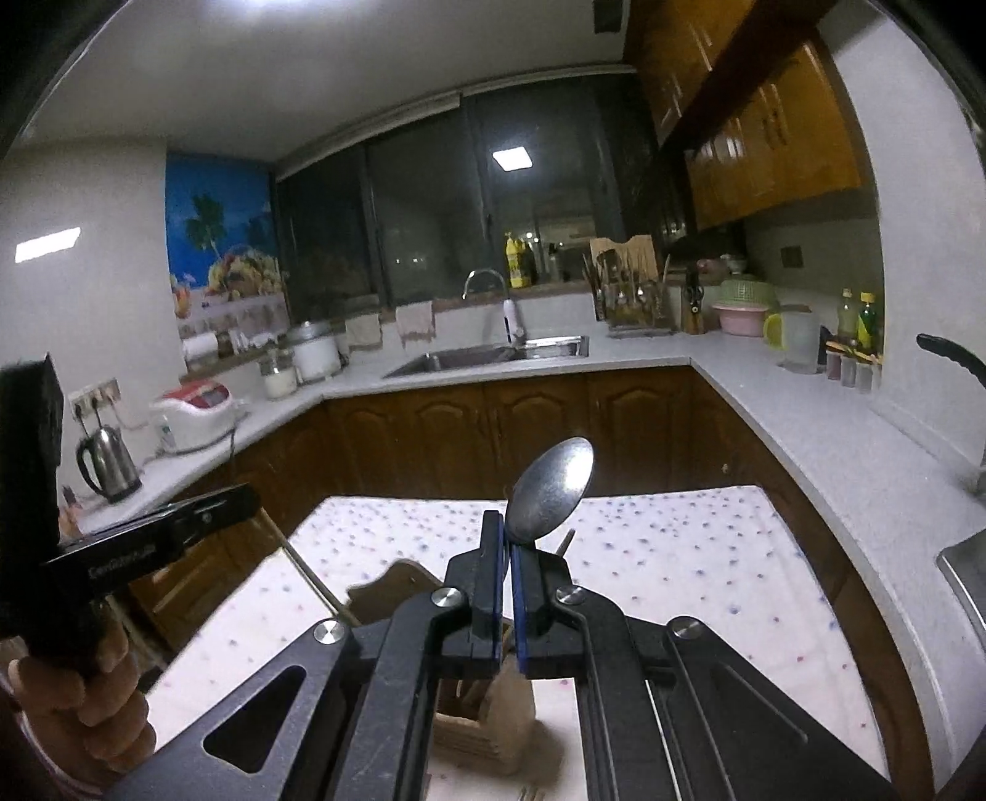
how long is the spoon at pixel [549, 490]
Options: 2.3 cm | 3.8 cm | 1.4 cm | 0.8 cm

3.8 cm

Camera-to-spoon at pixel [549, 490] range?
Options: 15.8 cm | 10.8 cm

10.8 cm

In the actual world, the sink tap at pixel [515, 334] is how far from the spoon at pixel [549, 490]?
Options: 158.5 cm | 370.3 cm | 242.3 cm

158.5 cm

